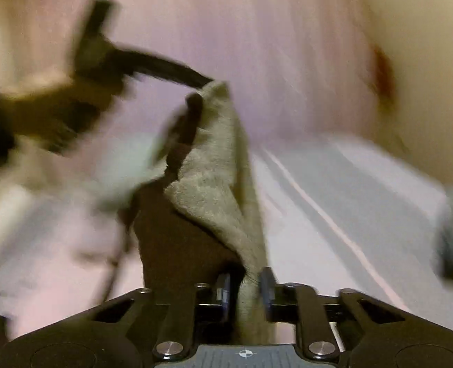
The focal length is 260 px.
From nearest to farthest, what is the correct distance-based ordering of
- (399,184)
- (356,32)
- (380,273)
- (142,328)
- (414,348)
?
(414,348) < (142,328) < (380,273) < (399,184) < (356,32)

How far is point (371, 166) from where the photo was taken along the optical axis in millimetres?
1014

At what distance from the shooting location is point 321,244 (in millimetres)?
664

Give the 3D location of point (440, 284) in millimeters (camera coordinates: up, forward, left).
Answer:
(-229, 416, -507)

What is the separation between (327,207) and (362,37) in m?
1.358

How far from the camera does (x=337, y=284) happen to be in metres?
0.526

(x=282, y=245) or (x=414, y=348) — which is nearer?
(x=414, y=348)

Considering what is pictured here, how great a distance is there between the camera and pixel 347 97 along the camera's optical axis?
155.6 centimetres

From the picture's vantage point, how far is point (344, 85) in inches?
59.77

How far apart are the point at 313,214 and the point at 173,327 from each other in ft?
2.609

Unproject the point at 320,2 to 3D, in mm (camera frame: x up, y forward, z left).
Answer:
(1186, 1282, -585)

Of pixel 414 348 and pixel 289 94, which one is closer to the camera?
pixel 414 348

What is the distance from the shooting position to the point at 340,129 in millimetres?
1647

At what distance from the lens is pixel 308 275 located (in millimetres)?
575

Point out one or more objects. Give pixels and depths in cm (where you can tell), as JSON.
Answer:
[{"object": "fuzzy beige towel", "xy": [218, 180]}, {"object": "bed", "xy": [368, 207], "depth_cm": 76.2}]

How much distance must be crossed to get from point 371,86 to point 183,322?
192.4 centimetres

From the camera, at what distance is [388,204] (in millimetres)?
748

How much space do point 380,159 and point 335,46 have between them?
0.861 metres
